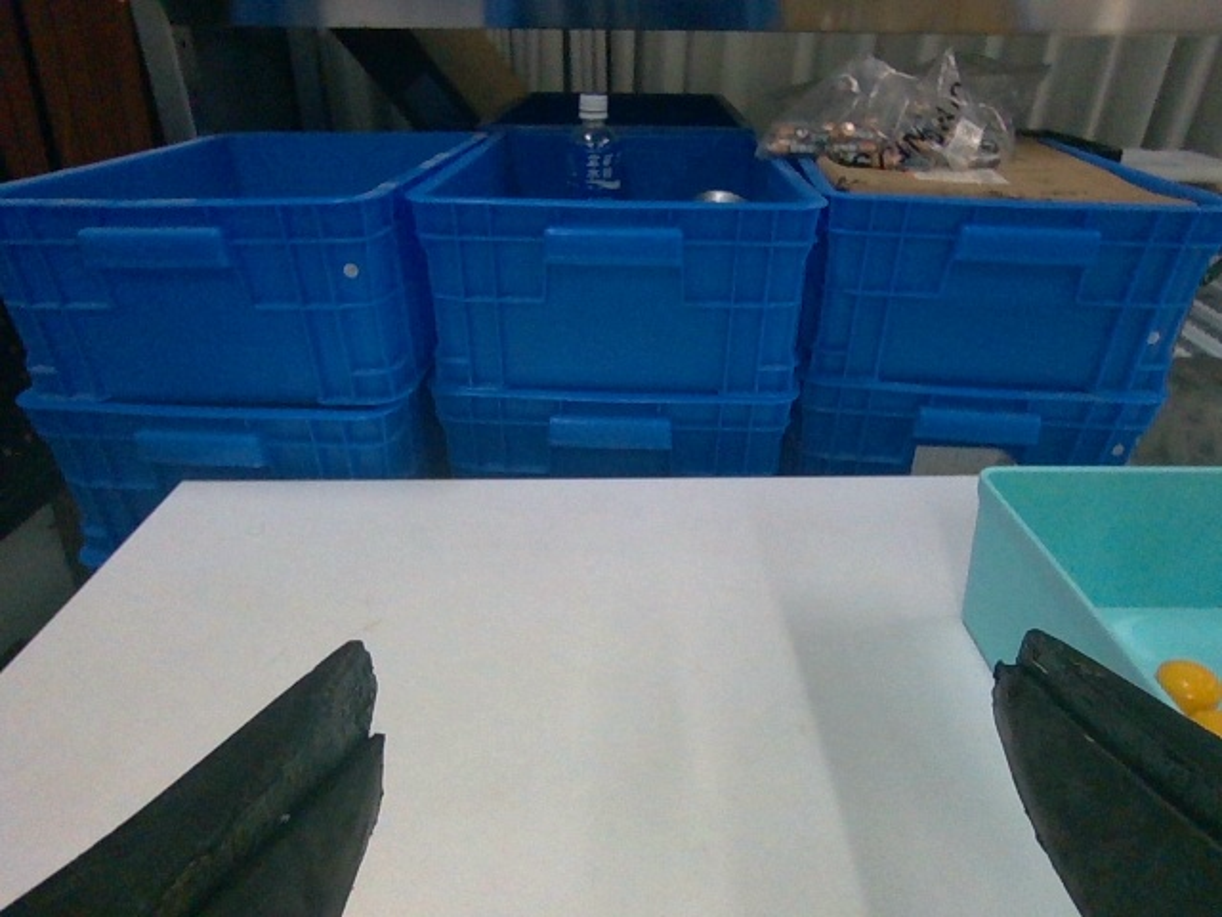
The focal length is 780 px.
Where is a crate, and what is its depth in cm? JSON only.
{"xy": [655, 291], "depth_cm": 59.3}
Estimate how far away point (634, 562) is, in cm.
52.7
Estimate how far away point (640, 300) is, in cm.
59.7
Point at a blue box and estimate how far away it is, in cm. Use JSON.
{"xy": [503, 434], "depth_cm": 66.2}
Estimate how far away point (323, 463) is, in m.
0.619
